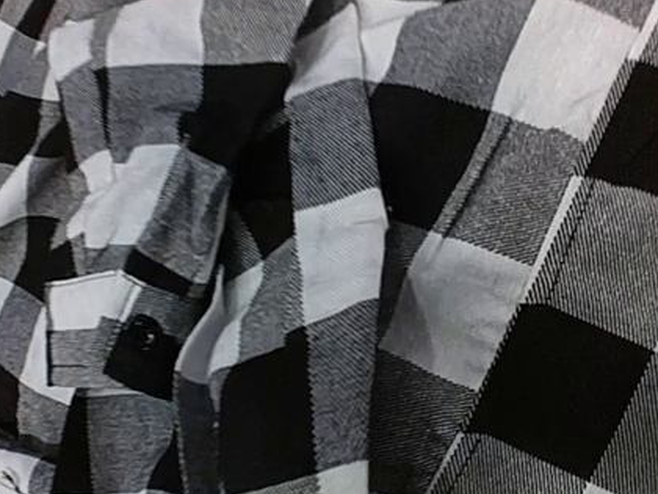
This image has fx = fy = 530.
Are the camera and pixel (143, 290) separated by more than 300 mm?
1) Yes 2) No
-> 2
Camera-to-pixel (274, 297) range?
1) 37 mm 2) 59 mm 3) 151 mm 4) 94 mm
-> 3
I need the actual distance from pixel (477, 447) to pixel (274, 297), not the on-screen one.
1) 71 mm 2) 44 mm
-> 1
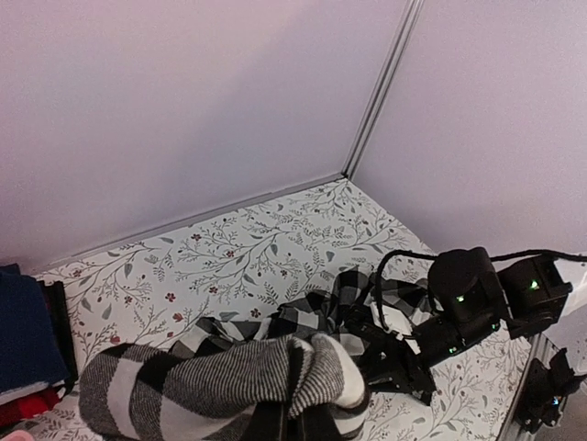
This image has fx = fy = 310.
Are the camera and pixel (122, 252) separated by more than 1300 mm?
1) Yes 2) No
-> 2
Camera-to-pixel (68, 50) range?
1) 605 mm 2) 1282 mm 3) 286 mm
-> 3
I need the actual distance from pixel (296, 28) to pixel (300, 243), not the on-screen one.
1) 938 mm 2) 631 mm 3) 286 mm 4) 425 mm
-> 4
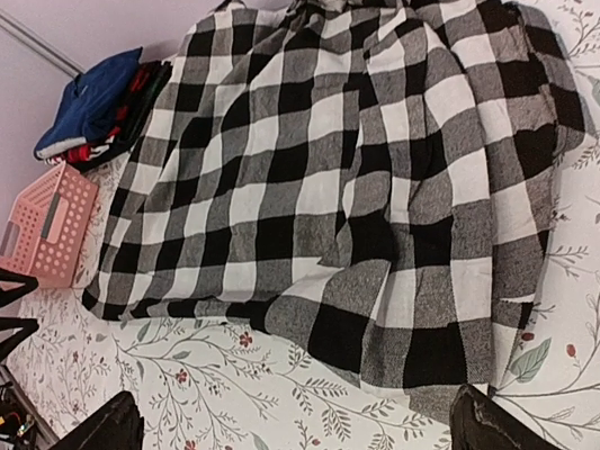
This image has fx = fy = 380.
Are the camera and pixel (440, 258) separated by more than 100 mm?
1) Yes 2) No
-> 1
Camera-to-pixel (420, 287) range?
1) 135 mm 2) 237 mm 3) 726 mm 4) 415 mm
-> 2
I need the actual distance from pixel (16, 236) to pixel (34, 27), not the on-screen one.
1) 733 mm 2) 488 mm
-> 2
